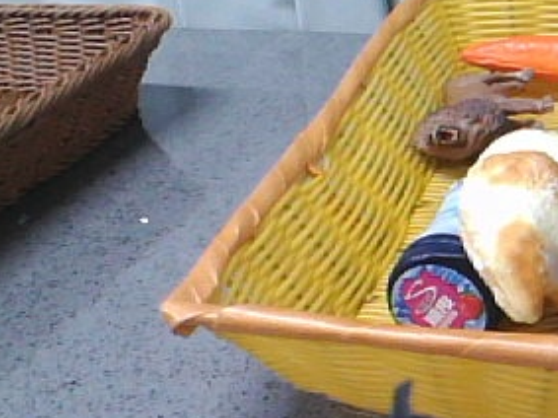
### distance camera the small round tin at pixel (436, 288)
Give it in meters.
0.376 meters.

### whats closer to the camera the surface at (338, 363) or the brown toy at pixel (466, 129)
The surface at (338, 363).

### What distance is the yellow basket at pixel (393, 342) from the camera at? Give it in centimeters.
30.9 centimeters.

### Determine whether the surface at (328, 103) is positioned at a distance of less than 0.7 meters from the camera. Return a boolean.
True

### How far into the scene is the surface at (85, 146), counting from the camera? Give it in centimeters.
63.2 centimeters.

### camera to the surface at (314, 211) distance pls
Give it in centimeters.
44.4 centimeters.

